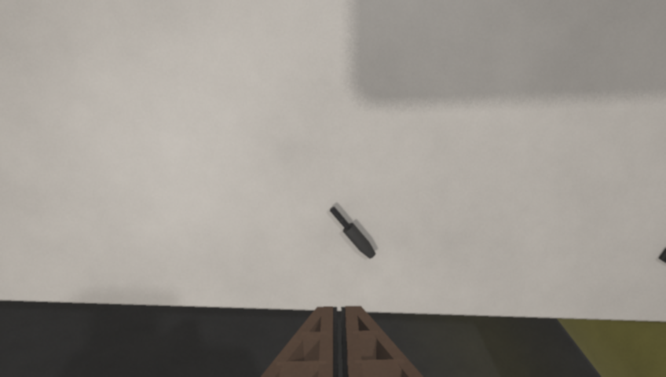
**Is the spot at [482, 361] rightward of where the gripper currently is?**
Yes

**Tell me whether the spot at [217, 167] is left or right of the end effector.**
Easy: left.

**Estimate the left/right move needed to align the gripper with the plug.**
About 10 millimetres to the right.

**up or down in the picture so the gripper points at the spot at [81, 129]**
Shift up.

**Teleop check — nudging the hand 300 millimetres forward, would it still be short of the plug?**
No

